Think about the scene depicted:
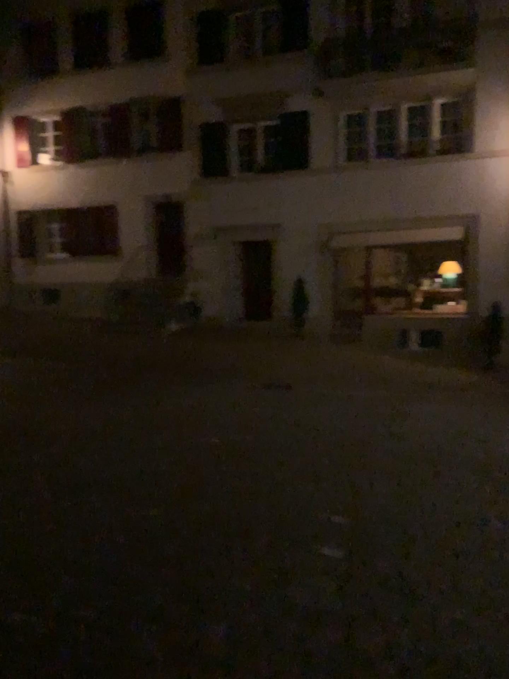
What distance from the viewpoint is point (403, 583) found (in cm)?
303

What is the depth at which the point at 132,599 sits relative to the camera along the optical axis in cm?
274

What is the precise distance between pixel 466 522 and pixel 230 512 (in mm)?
1595

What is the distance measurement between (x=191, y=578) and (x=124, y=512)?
92 cm

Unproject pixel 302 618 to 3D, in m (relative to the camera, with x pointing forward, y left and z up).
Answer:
(2.66, -0.23, -1.33)

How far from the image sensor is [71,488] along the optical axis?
403 centimetres

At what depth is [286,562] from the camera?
3.18 metres

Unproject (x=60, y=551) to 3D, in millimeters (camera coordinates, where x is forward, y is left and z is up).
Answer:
(3168, 1065, -1215)

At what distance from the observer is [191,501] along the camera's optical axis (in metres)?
3.97

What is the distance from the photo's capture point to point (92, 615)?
261cm

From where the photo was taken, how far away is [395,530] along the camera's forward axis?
3672 mm

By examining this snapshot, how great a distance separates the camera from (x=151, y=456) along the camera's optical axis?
4812 mm

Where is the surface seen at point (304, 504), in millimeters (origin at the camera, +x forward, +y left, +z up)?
(4031, -362, -1210)

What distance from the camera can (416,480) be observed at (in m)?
4.61
